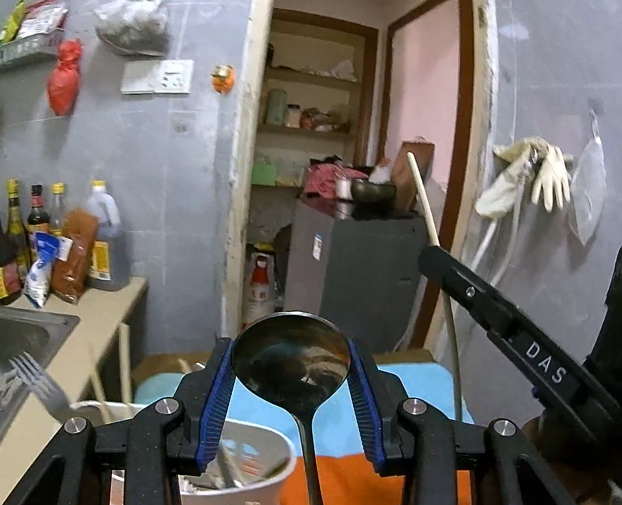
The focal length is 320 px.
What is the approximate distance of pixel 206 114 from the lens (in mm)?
664

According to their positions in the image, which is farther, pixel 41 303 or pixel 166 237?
pixel 166 237

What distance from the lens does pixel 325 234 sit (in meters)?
1.26

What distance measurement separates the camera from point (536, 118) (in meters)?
0.75

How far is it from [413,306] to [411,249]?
0.971 ft

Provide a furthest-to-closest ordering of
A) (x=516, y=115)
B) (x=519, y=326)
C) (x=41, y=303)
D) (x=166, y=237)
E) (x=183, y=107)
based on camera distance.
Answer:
(x=516, y=115) > (x=166, y=237) > (x=183, y=107) > (x=41, y=303) > (x=519, y=326)

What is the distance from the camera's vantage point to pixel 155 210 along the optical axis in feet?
2.29

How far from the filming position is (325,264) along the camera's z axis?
125.6 centimetres

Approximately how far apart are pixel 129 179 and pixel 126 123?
0.14m

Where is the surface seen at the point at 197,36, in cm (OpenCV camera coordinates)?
(-26.0, -52.3, 59.2)

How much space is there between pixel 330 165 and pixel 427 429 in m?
1.88

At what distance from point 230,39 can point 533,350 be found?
80.7 centimetres

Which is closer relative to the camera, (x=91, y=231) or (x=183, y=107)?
(x=91, y=231)

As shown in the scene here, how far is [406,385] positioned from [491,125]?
85.2 centimetres

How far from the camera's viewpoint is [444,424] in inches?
2.69

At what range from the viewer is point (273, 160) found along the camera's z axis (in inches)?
80.12

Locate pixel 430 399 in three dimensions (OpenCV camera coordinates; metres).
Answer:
(0.193, 0.228, 0.434)

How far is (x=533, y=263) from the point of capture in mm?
782

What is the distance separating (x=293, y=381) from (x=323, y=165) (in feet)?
6.05

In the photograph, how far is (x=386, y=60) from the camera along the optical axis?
1773 mm

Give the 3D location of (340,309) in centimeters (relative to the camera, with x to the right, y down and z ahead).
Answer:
(12.6, 24.3, 132.7)

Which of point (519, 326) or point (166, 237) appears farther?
point (166, 237)

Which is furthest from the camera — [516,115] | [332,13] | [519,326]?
[332,13]
